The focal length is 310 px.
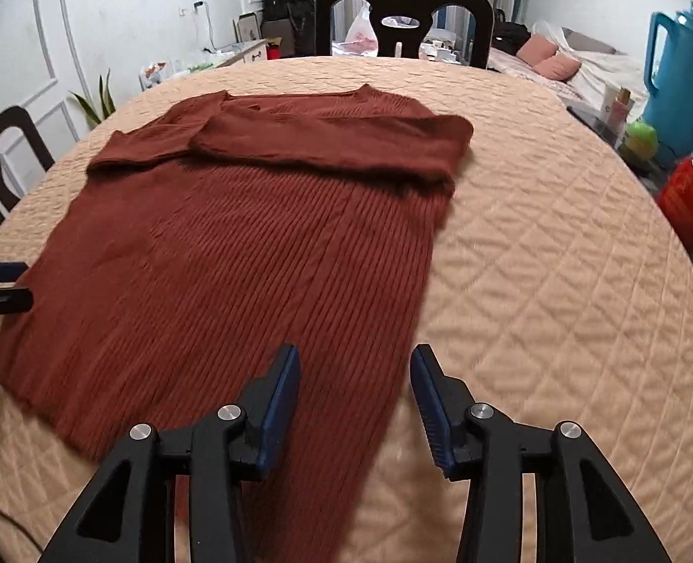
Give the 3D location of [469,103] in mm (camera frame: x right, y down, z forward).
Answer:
(149, -216, 310)

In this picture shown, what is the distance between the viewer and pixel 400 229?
0.166 m

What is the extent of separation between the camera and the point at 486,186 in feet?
0.673

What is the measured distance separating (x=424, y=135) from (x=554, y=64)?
2.627 meters

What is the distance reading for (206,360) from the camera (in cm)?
12.5

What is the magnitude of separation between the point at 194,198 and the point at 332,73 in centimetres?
32.0

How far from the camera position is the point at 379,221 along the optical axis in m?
0.171

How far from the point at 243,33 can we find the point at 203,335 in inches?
138.49

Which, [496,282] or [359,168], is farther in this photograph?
[359,168]

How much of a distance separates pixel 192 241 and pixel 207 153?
0.310ft

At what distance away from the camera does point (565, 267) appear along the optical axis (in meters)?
0.159

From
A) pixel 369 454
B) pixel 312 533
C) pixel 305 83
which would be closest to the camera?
pixel 312 533

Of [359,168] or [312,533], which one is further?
[359,168]

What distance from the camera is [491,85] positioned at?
1.214 ft

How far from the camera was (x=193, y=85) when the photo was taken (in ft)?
1.376

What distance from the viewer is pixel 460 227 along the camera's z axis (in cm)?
18.0

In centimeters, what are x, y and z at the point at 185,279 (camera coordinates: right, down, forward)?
(-8.8, -0.1, 15.2)

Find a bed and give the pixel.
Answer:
[580, 65]

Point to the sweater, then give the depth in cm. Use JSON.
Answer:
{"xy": [235, 259], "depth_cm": 15.8}
